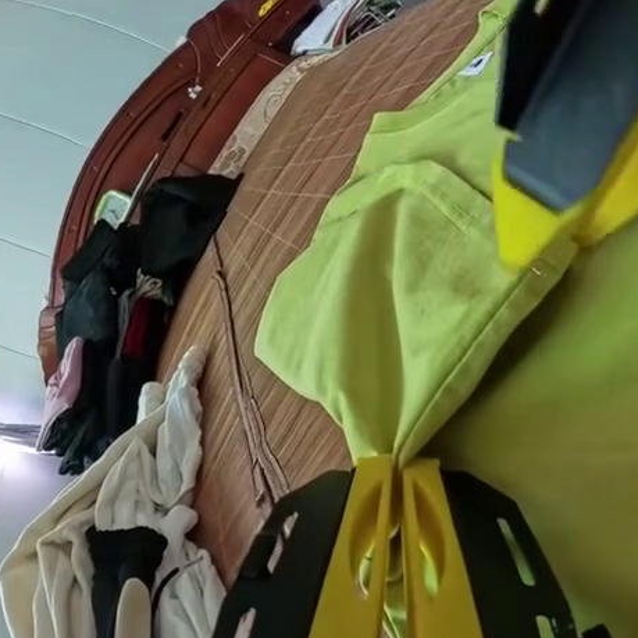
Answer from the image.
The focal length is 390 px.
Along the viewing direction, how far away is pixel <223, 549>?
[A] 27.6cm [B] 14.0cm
A
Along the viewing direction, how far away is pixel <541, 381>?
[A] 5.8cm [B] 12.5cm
B
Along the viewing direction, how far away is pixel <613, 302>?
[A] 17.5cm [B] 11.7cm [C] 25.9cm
B
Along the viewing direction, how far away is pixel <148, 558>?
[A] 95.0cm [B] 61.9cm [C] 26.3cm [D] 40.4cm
C
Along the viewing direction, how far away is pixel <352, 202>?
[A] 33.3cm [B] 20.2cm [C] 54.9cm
A
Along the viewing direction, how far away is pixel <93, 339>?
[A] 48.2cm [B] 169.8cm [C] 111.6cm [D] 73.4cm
C
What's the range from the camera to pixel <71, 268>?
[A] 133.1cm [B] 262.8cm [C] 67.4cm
A
